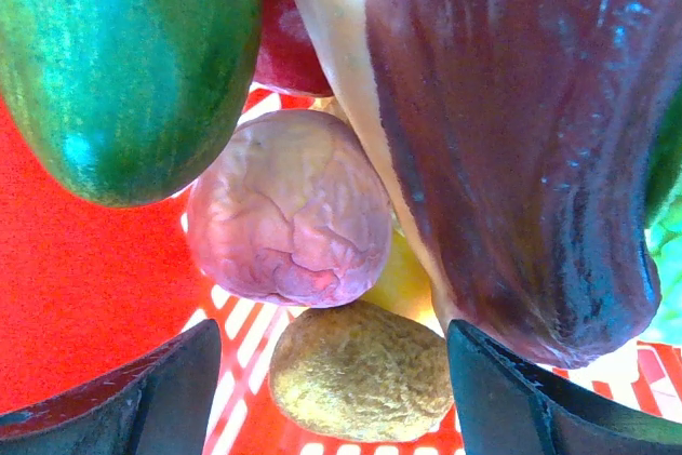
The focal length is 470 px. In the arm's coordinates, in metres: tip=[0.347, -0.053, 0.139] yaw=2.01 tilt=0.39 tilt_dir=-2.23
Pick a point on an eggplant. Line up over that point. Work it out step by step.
Eggplant: at (526, 162)
Spot straight below the gripper: (338, 313)
Error right in the picture ≈ 0.042 m
Error up in the picture ≈ 0.068 m
Picture right, in the arm's axes = (cos(yaw), sin(yaw)) = (cos(2.01), sin(2.01)) = (-0.425, 0.905)
Picture up, in the arm's axes = (-sin(yaw), cos(yaw)) = (-0.905, -0.425)
Move = error right · picture right + error up · picture up = 0.042 · (-0.425, 0.905) + 0.068 · (-0.905, -0.425) = (-0.079, 0.009) m
Target = tip + move = (0.347, -0.053) + (-0.079, 0.009) = (0.268, -0.044) m
Distance to move = √((-0.079)² + 0.009²) = 0.080 m
Lined up before the move (within 0.02 m)? 0.080 ≥ 0.02, so no
